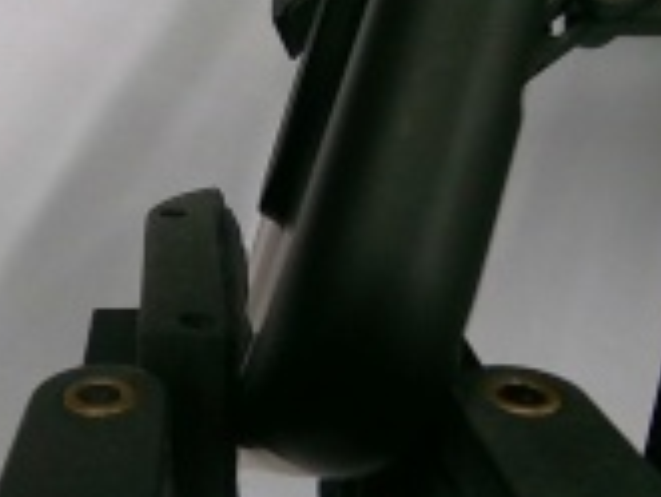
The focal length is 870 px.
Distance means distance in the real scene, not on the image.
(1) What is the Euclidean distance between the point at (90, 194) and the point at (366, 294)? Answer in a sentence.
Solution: The real-world distance between the point at (90, 194) and the point at (366, 294) is approximately 18.6 cm.
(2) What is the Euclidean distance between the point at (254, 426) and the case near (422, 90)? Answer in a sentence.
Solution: The real-world distance between the point at (254, 426) and the case near (422, 90) is approximately 3.3 cm.
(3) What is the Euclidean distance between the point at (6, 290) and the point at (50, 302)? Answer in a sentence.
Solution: The real-world distance between the point at (6, 290) and the point at (50, 302) is approximately 1.2 cm.
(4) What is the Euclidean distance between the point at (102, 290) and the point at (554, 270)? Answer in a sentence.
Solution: The real-world distance between the point at (102, 290) and the point at (554, 270) is approximately 14.1 cm.
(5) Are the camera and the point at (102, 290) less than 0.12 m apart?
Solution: No
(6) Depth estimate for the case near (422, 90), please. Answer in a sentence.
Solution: In camera coordinates, the case near (422, 90) has a depth of 7.6 cm.
